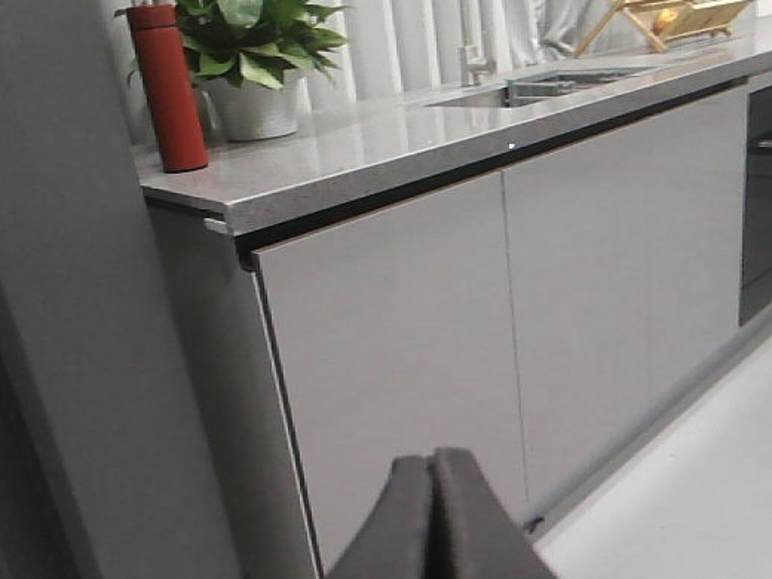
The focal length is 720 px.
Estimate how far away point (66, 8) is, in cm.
68.2
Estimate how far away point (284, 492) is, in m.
1.076
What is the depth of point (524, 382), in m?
1.366
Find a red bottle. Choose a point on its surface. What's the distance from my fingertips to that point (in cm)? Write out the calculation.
Where the fingertips would meet: at (439, 498), depth ≈ 11.7 cm
Red bottle: at (167, 85), depth ≈ 107.3 cm
Ahead = object depth - fingertip depth = 107.3 - 11.7 = 95.6 cm
Right of the fingertips ≈ -39.4 cm
Down from the fingertips ≈ -34.8 cm
Distance = √(ahead² + right² + down²) = √(95.6² + (-39.4)² + (-34.8)²) = 109.1 cm
